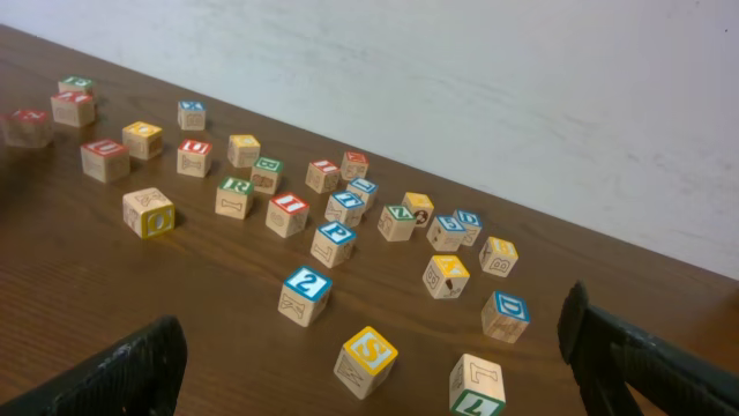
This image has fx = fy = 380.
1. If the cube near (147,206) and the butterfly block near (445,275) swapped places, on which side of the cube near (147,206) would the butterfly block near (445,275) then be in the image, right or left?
Left
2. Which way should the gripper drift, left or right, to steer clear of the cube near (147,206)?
Right
